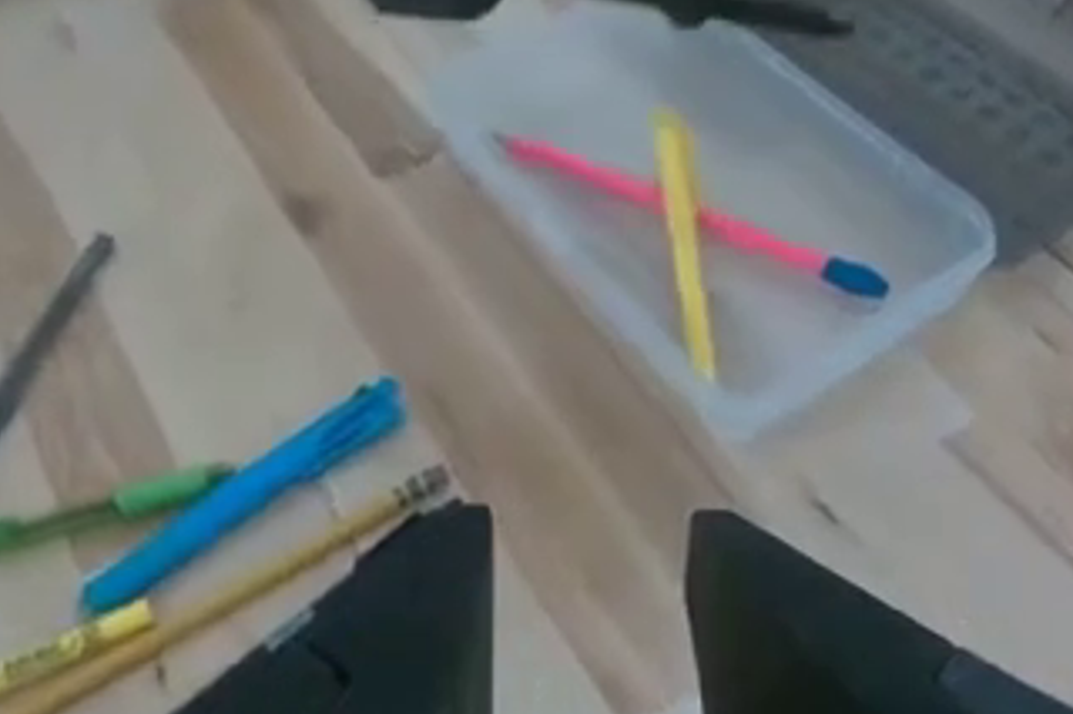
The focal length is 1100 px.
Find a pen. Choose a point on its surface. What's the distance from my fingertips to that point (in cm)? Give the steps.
Where the fingertips would meet: at (590, 547), depth ≈ 10.9 cm
Pen: at (363, 420), depth ≈ 40.8 cm
Ahead = object depth − fingertip depth = 40.8 − 10.9 = 29.9 cm
Right of the fingertips ≈ -5.6 cm
Down from the fingertips ≈ 0.4 cm
Straight-line distance = √(ahead² + right² + down²) = √(29.9² + (-5.6)² + 0.4²) = 30.4 cm
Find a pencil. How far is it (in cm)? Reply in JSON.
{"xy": [72, 685], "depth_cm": 36.3}
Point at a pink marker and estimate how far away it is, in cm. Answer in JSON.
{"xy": [856, 276], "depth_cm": 42.2}
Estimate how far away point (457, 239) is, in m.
0.471
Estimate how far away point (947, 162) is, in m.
0.468
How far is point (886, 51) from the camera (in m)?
0.512
